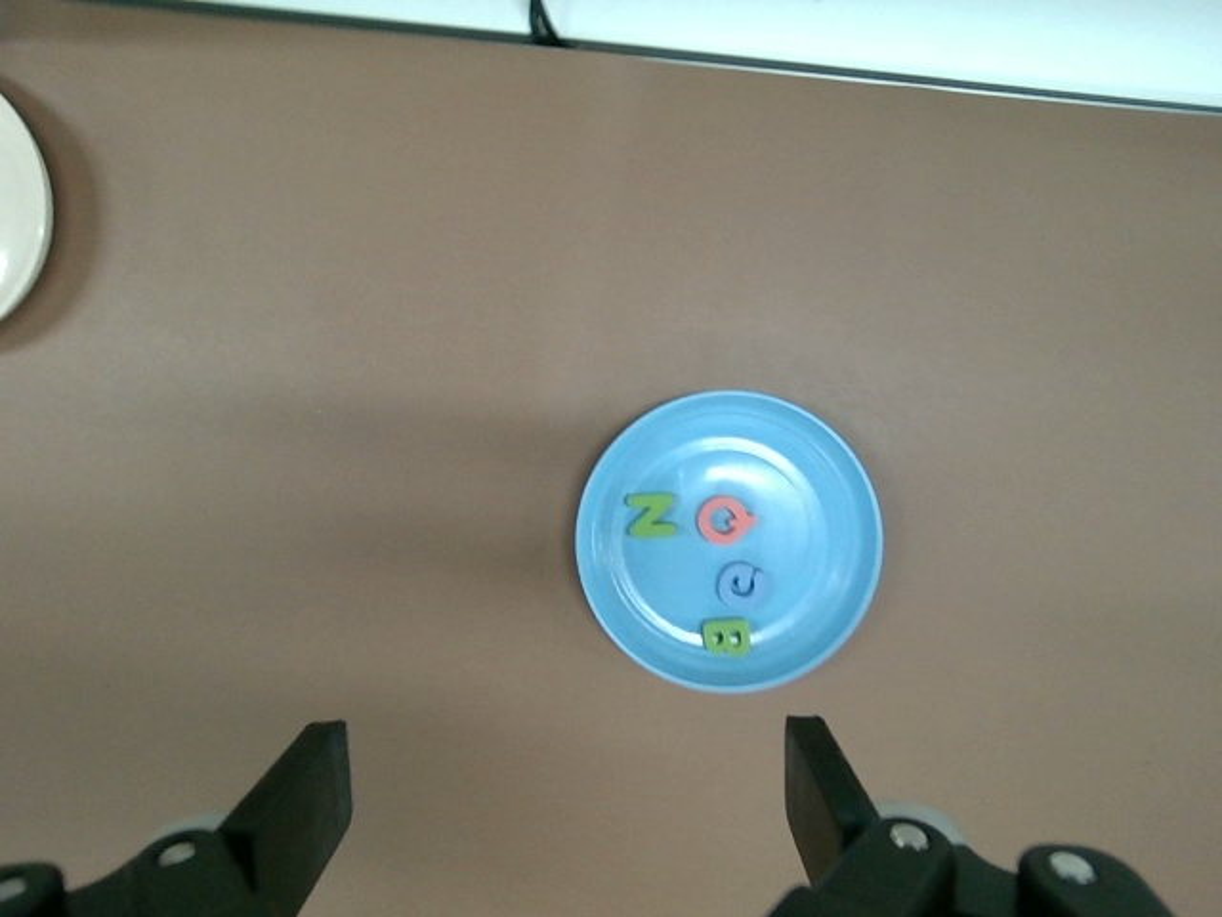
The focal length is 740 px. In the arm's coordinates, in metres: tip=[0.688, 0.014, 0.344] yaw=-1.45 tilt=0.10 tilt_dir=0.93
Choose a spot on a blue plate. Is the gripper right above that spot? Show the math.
Blue plate: pixel (823, 486)
Where the gripper would land: (631, 526)
Error right in the image ≈ 0.128 m
Error up in the image ≈ 0.027 m
Image right, in the arm's axes = (cos(yaw), sin(yaw)) = (cos(-1.45), sin(-1.45)) = (0.121, -0.993)
Image up, in the arm's axes = (-sin(yaw), cos(yaw)) = (0.993, 0.121)
Move = error right × image right + error up × image up = 0.128 × (0.121, -0.993) + 0.027 × (0.993, 0.121) = (0.042, -0.124) m
Target = tip + move = (0.688, 0.014) + (0.042, -0.124) = (0.730, -0.110) m
Length of the move = √(0.042² + (-0.124)²) = 0.131 m
Lined up (within 0.02 m)? 0.131 ≥ 0.02, so no
